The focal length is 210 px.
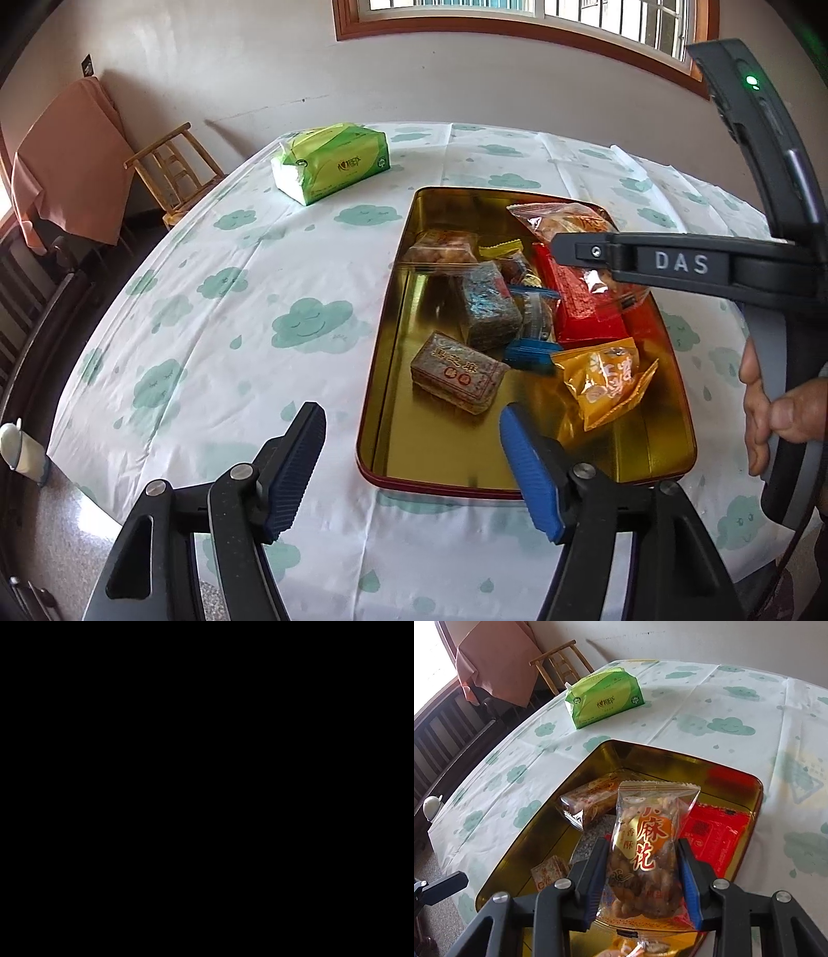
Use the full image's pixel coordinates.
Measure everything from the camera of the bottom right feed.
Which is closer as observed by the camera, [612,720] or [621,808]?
[621,808]

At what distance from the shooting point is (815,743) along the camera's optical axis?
0.650 feet

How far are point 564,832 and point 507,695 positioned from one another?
2.120 meters

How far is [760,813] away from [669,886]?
14.3cm

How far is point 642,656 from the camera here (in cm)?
124.2

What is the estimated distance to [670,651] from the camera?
3.575 ft

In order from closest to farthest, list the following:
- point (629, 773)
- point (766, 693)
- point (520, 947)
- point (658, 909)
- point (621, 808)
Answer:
1. point (520, 947)
2. point (658, 909)
3. point (621, 808)
4. point (629, 773)
5. point (766, 693)

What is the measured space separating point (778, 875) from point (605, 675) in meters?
0.387

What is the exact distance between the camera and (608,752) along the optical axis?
243mm

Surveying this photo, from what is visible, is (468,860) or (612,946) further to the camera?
(468,860)

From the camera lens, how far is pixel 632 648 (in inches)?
48.68

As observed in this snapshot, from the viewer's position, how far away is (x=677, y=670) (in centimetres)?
44.1

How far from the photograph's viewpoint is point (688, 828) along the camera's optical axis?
17.9cm

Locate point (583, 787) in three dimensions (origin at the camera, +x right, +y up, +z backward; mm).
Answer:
(-39, 1, -218)

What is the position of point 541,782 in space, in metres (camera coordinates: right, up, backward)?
(-0.123, 0.011, -0.314)

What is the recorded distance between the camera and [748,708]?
0.283m

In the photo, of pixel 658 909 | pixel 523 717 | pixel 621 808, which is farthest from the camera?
pixel 523 717

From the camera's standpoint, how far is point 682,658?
1075 mm

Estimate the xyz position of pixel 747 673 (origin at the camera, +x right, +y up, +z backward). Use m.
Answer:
(0.275, 0.259, -0.362)

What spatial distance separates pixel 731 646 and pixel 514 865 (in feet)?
4.058

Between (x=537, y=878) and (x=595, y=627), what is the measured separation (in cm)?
167.9

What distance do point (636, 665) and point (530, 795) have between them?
0.465m
